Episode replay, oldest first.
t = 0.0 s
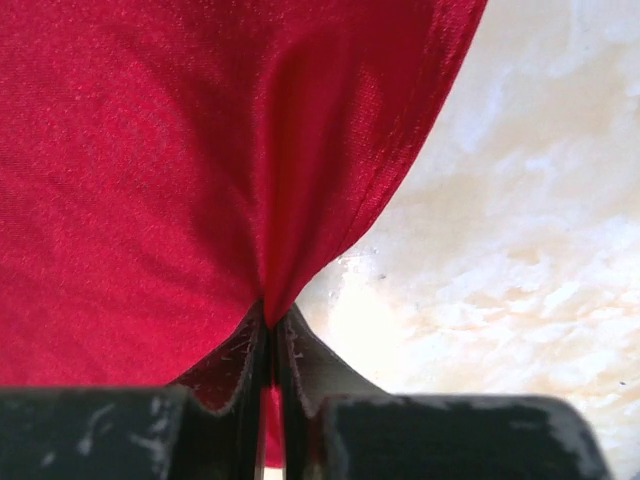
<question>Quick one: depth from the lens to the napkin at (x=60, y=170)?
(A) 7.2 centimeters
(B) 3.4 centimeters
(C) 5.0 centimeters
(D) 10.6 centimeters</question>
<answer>(D)</answer>
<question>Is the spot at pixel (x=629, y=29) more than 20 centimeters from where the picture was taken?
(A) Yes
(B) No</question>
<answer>(B)</answer>
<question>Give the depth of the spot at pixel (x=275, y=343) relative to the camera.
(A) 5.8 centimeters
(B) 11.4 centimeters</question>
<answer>(B)</answer>
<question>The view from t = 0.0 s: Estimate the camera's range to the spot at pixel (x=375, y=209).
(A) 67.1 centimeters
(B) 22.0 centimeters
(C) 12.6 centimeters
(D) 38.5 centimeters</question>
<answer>(C)</answer>
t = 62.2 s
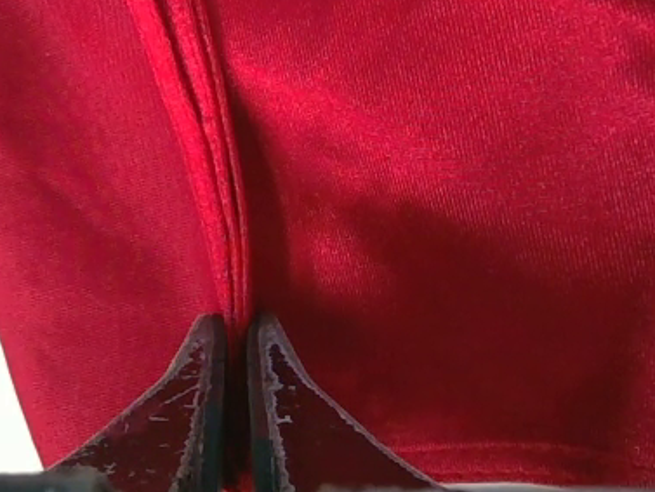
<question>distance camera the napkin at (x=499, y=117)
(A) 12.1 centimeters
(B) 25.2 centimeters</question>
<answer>(A)</answer>
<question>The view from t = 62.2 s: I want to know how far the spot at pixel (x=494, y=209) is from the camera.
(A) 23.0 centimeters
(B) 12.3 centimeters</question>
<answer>(B)</answer>
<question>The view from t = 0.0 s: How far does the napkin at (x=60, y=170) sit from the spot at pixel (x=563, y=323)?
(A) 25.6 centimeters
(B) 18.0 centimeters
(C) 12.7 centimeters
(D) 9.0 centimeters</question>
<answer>(B)</answer>
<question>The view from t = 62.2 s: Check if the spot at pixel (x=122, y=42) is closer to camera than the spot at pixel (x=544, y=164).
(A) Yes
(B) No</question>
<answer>(B)</answer>
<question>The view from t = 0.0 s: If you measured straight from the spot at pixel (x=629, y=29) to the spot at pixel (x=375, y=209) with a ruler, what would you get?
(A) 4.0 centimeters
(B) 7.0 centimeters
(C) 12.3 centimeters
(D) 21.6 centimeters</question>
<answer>(B)</answer>
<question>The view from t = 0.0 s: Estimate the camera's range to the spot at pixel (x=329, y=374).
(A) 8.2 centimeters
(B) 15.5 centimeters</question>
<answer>(A)</answer>
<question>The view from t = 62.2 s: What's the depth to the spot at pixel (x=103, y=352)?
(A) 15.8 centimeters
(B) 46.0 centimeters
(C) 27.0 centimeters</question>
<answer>(A)</answer>
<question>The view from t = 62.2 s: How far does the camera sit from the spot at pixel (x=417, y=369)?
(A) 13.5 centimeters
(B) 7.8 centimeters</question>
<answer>(A)</answer>
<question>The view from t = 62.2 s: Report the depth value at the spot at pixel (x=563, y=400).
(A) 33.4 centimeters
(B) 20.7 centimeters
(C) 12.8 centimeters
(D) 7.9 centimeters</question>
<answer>(C)</answer>
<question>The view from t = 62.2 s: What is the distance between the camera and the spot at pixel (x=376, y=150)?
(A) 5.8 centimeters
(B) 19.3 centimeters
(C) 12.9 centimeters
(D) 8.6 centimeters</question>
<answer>(C)</answer>
